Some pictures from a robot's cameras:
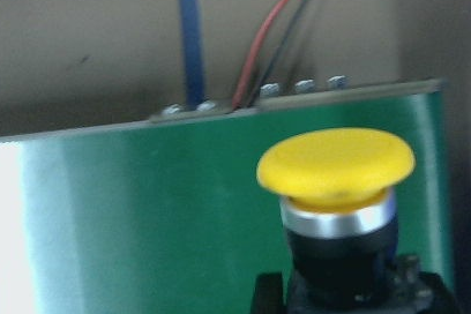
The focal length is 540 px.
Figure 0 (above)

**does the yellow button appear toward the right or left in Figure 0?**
right

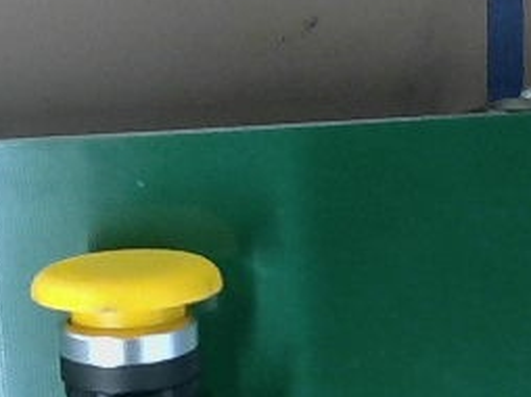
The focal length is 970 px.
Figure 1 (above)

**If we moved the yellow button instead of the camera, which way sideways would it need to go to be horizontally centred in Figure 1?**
right

